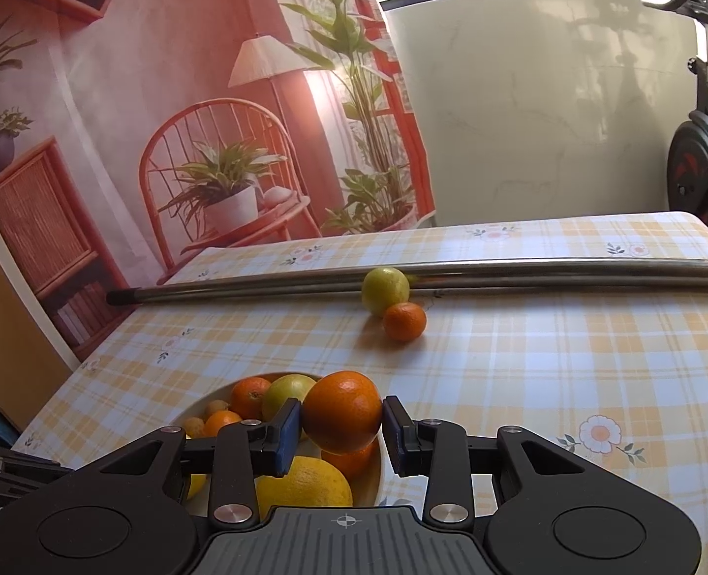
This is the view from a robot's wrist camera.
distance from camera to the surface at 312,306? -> Relative to the camera, the surface at 312,306 sits at a depth of 41.7 centimeters.
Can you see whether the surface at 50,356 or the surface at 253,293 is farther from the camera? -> Of the surface at 50,356 and the surface at 253,293, the more remote from the camera is the surface at 50,356.
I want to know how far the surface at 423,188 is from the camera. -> The surface at 423,188 is at a depth of 125.6 centimeters.
